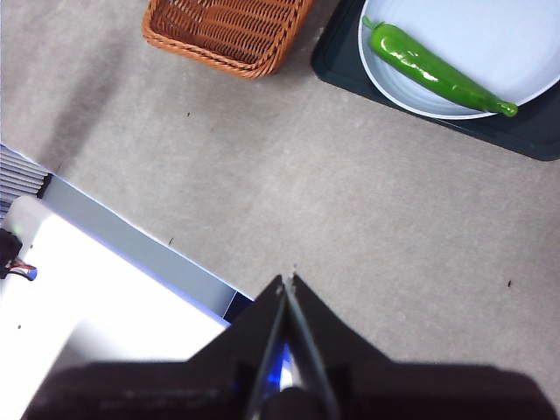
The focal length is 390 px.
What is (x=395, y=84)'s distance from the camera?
39.1 centimetres

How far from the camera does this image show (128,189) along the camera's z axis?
500 mm

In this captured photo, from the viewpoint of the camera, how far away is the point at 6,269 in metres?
0.578

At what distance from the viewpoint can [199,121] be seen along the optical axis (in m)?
0.482

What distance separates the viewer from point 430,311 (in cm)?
35.0

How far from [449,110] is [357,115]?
9.0 centimetres

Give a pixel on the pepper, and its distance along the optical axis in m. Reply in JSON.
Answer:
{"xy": [433, 70], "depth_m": 0.364}

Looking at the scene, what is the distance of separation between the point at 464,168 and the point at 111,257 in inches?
17.52

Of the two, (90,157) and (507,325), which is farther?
(90,157)

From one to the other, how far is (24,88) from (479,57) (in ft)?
2.088

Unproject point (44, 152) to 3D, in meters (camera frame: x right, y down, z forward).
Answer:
(-0.347, -0.080, 0.568)

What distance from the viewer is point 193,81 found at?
1.630ft

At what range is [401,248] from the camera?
36.9cm

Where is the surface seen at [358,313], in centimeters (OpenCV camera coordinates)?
(6.7, 9.9, 37.1)

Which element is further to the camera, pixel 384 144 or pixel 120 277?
pixel 120 277

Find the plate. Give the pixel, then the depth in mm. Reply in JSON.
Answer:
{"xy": [515, 44], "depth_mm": 362}

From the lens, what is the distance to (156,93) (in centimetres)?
51.5

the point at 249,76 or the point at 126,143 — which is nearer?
the point at 249,76

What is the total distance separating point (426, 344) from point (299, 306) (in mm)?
285
